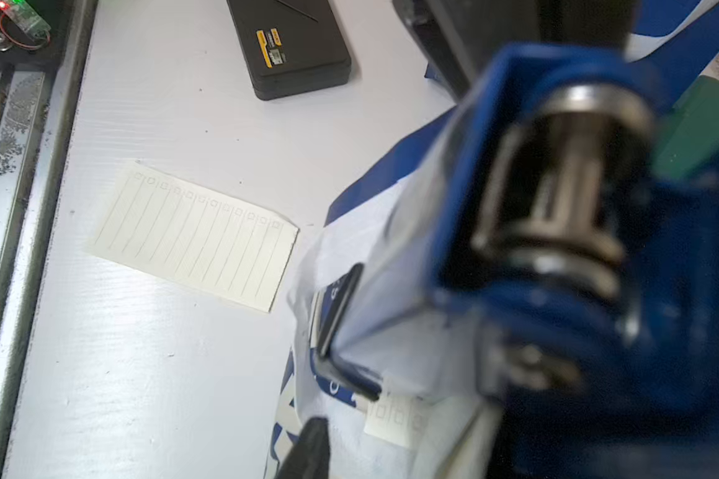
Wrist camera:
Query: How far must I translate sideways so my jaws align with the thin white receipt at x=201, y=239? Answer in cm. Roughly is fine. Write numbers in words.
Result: left: fourteen centimetres
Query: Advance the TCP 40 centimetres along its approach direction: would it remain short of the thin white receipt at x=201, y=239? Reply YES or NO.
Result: NO
